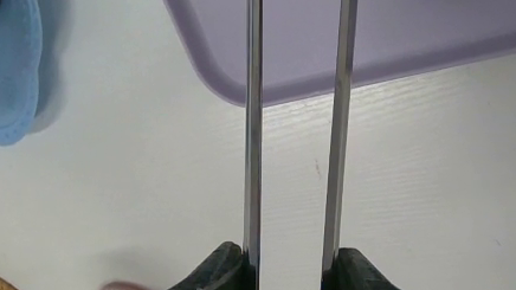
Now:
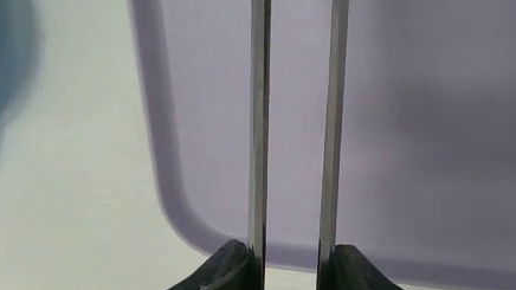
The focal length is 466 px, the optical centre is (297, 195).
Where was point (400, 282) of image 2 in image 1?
[414, 79]
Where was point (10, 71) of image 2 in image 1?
[48, 6]
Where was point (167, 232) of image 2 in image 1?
[213, 104]
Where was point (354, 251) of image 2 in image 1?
on the gripper
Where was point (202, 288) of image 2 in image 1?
on the gripper
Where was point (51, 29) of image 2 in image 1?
out of view
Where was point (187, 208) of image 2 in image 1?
[222, 75]
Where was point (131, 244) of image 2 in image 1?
[188, 125]
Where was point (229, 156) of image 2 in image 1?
[241, 15]
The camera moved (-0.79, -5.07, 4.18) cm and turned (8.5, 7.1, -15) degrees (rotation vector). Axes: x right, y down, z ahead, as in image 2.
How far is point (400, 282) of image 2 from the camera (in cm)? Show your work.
Match in image 1: (414, 79)
Lens distortion: small
Without the rotation = (414, 79) rotated by (-8.5, -7.1, 15) degrees = (369, 177)
Disparity in y = 177 - 282 = -105 px
Pixels from centre = 177 - 195 = -18 px
Depth = (focal length · move down - pixels from centre · move ahead) / disparity = (466 · (-5.07) - (-18) · 4.18) / (-105) = (-2362.62 - (-75.24)) / (-105) = -2287.38 / (-105) = 21.8 cm
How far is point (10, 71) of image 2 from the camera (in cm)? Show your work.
Match in image 1: (48, 6)
Lens distortion: small
Without the rotation = (48, 6) rotated by (-8.5, -7.1, 15) degrees = (38, 7)
Disparity in y = 7 - 71 = -64 px
Pixels from centre = 7 - 195 = -188 px
Depth = (focal length · move down - pixels from centre · move ahead) / disparity = (466 · (-5.07) - (-188) · 4.18) / (-64) = (-2362.62 - (-785.84)) / (-64) = -1576.78 / (-64) = 24.6 cm
